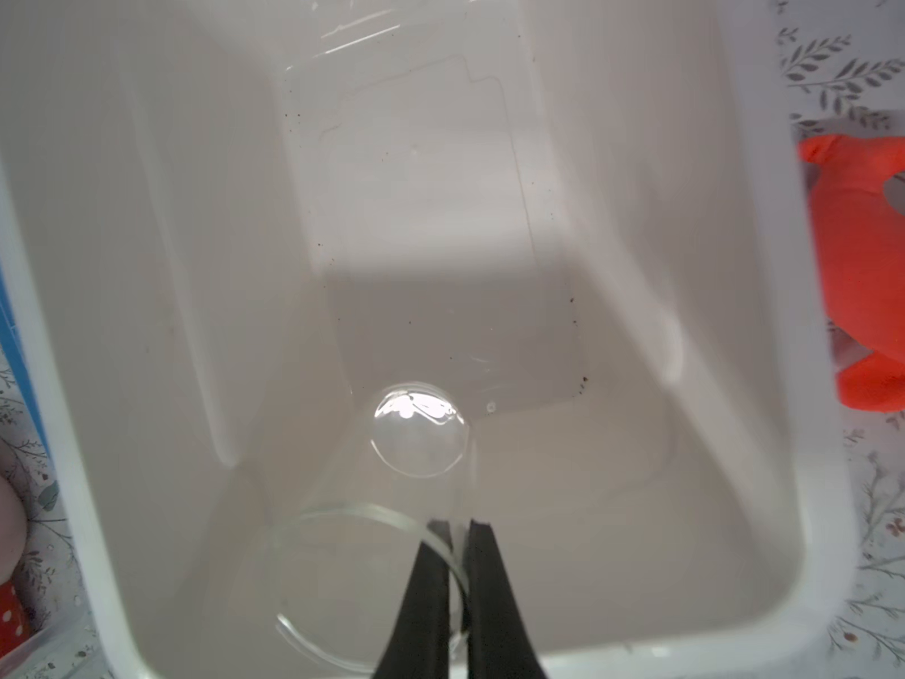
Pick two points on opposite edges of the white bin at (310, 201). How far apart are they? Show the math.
Real size ~ 23.7 cm
Edges: (24, 339), (824, 339)
Apparent size = 824 - 24 = 800 px
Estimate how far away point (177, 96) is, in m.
0.19
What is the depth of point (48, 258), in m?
0.13
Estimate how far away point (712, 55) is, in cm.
10.0
